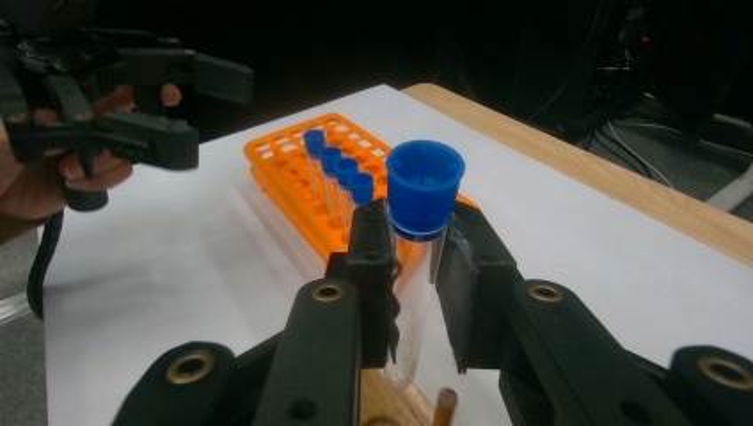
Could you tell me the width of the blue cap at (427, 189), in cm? Somewhere near 1.3 centimeters.
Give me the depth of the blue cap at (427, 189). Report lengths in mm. That's 70 millimeters.
